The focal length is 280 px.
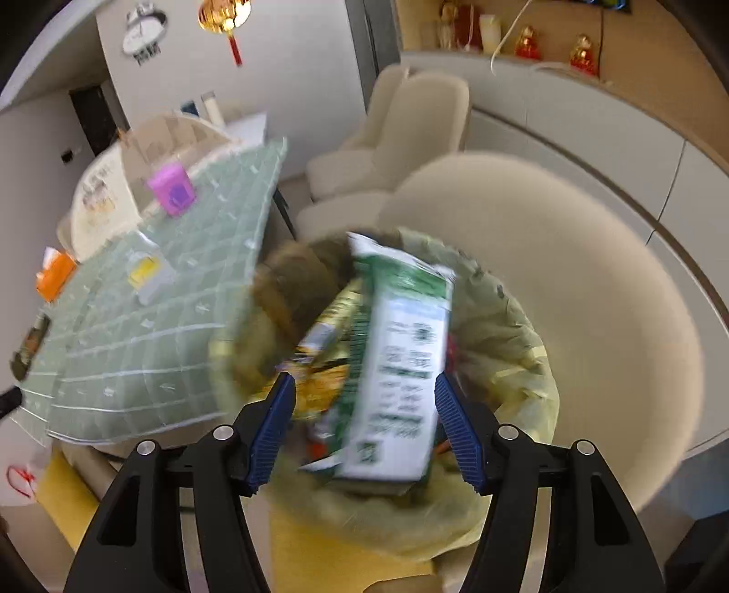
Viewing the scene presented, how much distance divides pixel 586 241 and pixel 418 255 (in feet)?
0.449

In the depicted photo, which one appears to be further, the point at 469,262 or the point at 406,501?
the point at 469,262

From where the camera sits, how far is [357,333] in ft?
0.588

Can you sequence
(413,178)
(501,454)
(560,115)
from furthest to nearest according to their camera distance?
1. (560,115)
2. (413,178)
3. (501,454)

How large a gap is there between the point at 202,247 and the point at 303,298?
266 millimetres

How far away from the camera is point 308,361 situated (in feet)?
0.546

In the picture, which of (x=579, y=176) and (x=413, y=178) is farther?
(x=579, y=176)

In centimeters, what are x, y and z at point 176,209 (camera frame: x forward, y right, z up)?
(45.4, -38.4, 19.7)

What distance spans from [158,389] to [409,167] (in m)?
0.903

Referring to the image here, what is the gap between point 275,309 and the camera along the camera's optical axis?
0.188 m

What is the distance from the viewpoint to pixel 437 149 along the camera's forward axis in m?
0.649

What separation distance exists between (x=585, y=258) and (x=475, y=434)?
14.5 cm

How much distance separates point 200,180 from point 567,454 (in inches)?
30.93

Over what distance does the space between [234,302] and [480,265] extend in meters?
0.249

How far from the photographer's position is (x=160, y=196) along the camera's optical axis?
41.7cm

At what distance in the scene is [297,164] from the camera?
6.730 feet

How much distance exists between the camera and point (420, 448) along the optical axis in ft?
0.481

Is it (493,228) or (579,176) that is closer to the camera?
(493,228)

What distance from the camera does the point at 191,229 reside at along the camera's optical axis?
1.353 feet

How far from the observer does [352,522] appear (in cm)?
10.9

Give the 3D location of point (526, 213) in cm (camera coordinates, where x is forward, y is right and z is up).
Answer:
(17.5, 11.9, 6.8)

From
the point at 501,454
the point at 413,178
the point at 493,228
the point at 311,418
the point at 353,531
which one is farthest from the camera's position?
the point at 413,178

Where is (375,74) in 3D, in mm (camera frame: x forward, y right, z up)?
(1295, 61, 1421)
